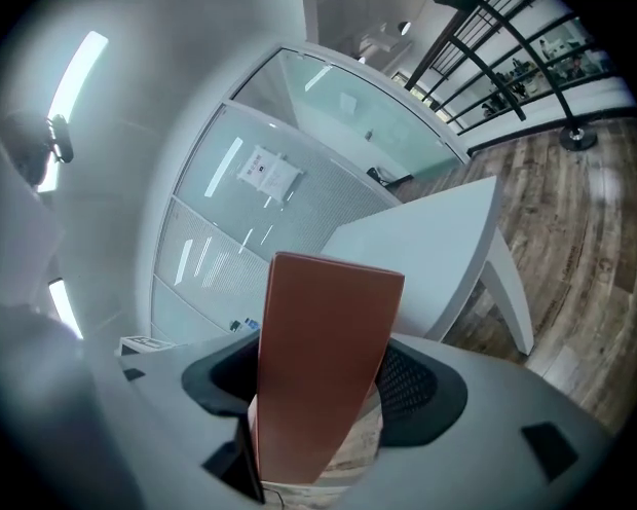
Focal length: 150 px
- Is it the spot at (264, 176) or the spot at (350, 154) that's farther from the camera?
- The spot at (350, 154).
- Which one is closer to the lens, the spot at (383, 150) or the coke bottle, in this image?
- Not in the image.
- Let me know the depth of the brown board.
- 0.06 metres.
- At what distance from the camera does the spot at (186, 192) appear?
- 1.25 metres.
